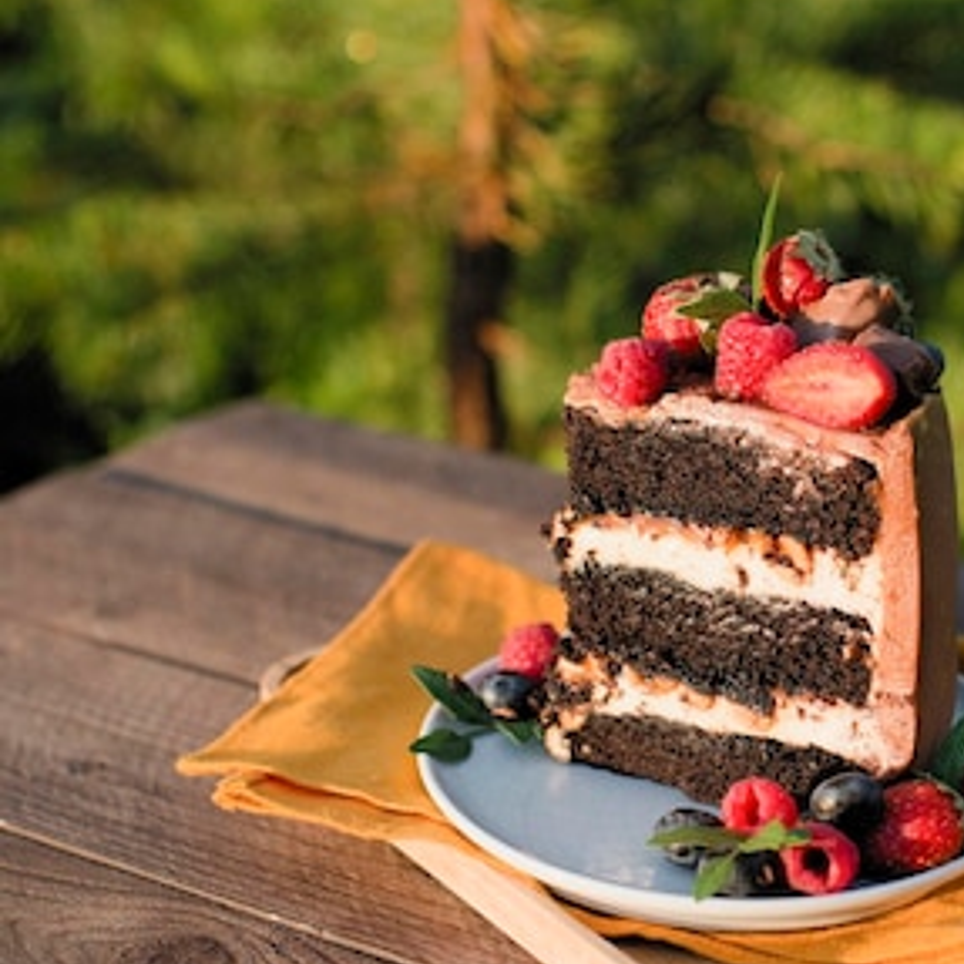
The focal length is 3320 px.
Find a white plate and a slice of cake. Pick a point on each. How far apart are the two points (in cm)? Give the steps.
White plate: pixel (626, 811), depth ≈ 104.3 cm
Slice of cake: pixel (760, 535), depth ≈ 104.0 cm
Offset in the image plane ≈ 9.6 cm
Depth offset = 104.3 - 104.0 = 0.3 cm
Distance = √(offset in the image plane² + depth offset²) = √(9.6² + 0.3²) = 9.6 cm
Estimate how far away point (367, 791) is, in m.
1.04
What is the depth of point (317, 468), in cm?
142.0
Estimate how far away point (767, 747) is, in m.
1.05
